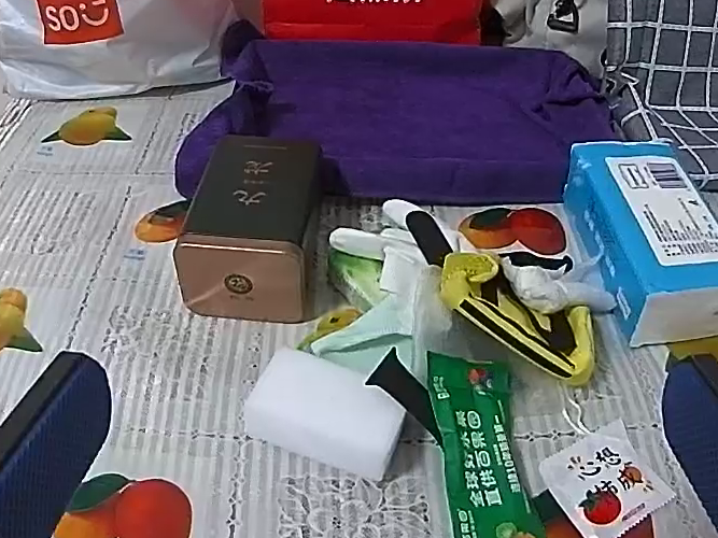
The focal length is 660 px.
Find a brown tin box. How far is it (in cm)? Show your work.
Position in the image: (250, 230)
Edge pixels: (183, 225), (313, 233)
Apparent size = √((313 - 183)² + (233 - 225)²) = 130 px
Physical size ≈ 8.1 cm
Depth = focal length · physical size / apparent size = 660 · 8.1 / 130 = 41.1 cm
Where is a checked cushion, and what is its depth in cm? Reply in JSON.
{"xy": [713, 26], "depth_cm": 62.1}
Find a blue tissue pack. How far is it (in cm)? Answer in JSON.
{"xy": [659, 236], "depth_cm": 41.2}
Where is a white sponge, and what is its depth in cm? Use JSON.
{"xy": [325, 408], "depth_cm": 32.6}
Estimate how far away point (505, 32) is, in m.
0.723
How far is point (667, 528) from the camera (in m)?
0.300
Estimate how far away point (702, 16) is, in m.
0.614
